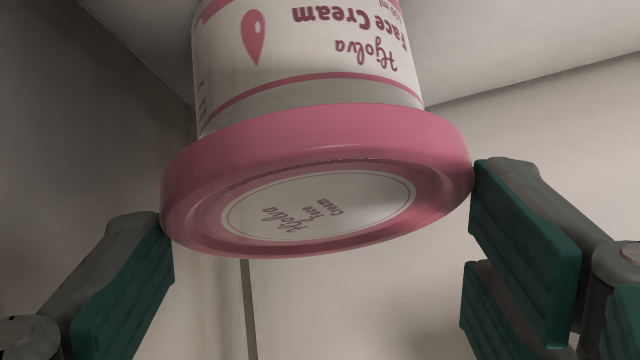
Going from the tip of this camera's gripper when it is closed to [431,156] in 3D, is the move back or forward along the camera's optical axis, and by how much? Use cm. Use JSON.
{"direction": "back", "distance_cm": 1.8}

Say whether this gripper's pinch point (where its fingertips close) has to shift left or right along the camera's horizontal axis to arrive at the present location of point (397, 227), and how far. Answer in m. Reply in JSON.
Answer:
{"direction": "right", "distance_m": 0.020}

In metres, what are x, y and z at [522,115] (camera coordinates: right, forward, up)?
(0.077, 0.226, 0.025)

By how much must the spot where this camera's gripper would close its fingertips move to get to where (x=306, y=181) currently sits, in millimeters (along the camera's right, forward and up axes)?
(-3, -12, 21)

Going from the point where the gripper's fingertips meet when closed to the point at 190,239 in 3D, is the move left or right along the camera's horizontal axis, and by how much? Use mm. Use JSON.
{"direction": "left", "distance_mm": 30}

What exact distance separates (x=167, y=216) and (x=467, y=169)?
62mm

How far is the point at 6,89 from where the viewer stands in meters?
0.146

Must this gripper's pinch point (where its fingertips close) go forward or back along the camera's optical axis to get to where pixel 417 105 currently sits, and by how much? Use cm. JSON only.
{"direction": "forward", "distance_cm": 1.9}

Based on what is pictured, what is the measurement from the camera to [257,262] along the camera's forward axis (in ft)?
0.778

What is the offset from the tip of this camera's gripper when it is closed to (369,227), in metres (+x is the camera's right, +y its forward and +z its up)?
(0.013, 0.023, 0.009)

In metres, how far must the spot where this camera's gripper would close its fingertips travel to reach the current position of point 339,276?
0.098

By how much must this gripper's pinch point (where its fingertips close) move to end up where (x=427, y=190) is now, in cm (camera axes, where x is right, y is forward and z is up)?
(2.4, 0.3, 1.9)

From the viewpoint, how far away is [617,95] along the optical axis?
218mm

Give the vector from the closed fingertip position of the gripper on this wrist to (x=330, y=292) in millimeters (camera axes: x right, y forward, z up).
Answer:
(4, 96, -22)

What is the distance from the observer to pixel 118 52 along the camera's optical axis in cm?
20.4

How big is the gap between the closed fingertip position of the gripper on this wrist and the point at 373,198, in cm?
2.1

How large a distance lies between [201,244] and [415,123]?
6.1cm

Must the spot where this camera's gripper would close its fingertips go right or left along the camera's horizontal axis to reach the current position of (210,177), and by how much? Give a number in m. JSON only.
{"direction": "left", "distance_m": 0.020}

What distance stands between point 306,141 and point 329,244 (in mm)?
64

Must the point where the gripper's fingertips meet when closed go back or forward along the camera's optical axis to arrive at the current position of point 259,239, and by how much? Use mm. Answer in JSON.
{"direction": "forward", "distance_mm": 19}
